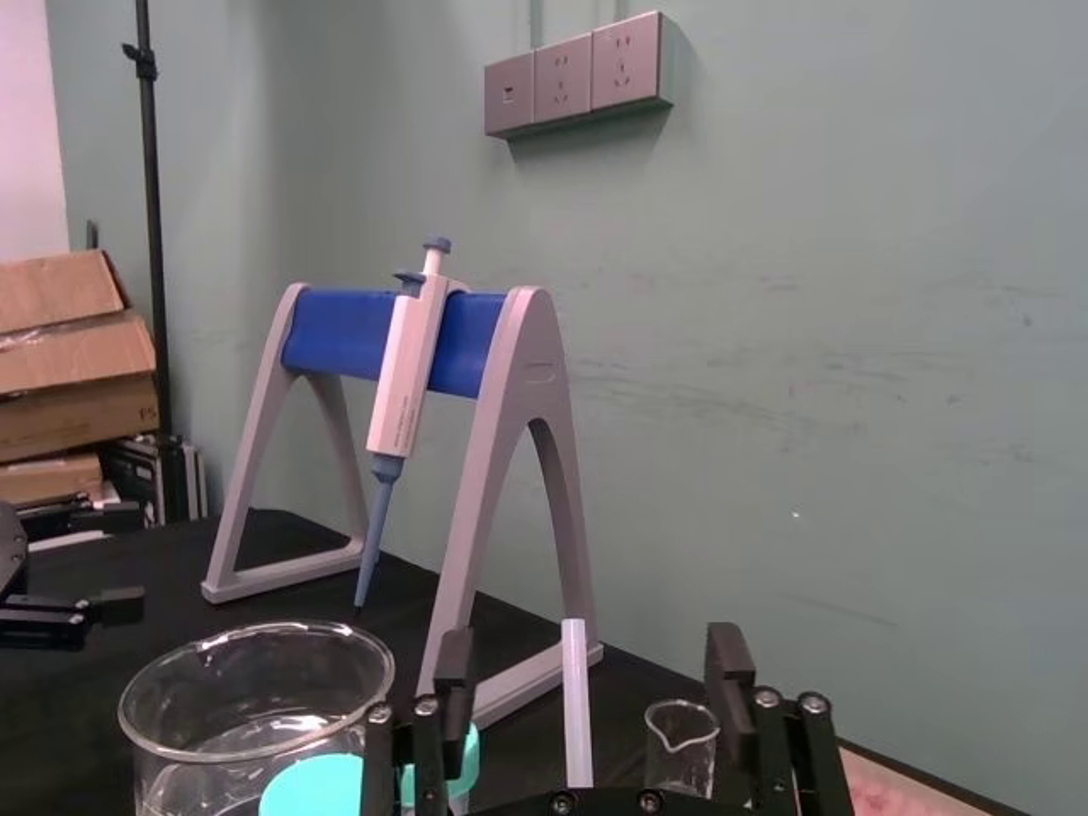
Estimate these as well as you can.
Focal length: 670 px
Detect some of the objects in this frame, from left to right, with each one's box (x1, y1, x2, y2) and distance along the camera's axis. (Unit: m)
1. cardboard box: [0, 452, 102, 505], 1.519 m
2. cardboard box: [0, 250, 158, 462], 1.549 m
3. small glass beaker: [117, 622, 394, 816], 0.261 m
4. pipette stand: [202, 284, 604, 728], 0.395 m
5. pipette: [354, 238, 468, 614], 0.426 m
6. power outlet: [484, 53, 534, 136], 0.833 m
7. power outlet: [534, 34, 593, 124], 0.776 m
8. power outlet: [592, 12, 672, 110], 0.711 m
9. small glass beaker: [644, 699, 719, 799], 0.361 m

